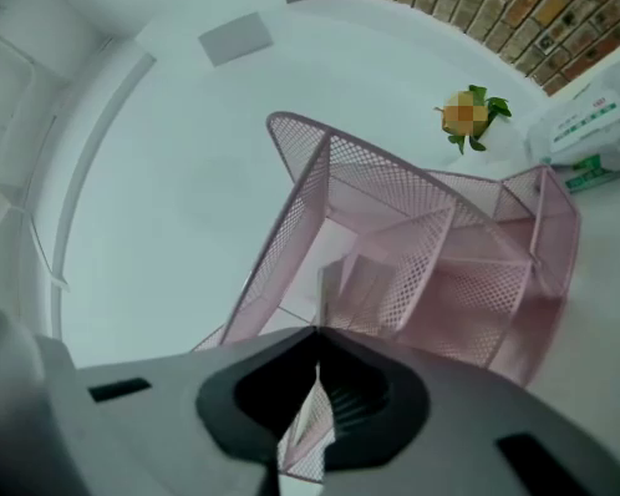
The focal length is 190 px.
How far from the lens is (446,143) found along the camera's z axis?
1.322 feet

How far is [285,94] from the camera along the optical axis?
0.457 meters

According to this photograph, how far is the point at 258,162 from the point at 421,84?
511 mm

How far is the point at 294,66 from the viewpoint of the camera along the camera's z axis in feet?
1.492

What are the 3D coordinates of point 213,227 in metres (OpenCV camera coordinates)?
(-0.259, -0.053, 0.479)

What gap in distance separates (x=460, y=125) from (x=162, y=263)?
2.529 feet

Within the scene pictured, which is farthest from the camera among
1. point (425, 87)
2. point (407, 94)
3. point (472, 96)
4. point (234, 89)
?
point (234, 89)

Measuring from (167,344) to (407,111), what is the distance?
1024mm

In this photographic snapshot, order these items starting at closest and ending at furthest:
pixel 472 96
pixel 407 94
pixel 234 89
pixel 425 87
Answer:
1. pixel 472 96
2. pixel 425 87
3. pixel 407 94
4. pixel 234 89

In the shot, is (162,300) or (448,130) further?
(162,300)

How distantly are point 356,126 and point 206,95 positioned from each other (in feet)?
1.705

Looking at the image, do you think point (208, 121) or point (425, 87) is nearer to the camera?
point (425, 87)

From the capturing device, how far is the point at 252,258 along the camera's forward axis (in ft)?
1.532

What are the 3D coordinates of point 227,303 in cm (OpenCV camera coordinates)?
(-22.1, 14.8, 47.7)

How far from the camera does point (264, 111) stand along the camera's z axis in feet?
1.522

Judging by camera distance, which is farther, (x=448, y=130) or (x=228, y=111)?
(x=228, y=111)

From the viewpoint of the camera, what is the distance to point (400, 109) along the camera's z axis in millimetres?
421

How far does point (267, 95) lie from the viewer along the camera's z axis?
1.521 feet

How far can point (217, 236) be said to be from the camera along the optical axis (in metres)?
0.477

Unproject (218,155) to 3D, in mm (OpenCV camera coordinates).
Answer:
(-265, -260, 477)

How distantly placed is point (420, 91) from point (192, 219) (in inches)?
29.55

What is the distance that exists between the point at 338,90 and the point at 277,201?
1.235ft

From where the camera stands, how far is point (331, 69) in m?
0.441
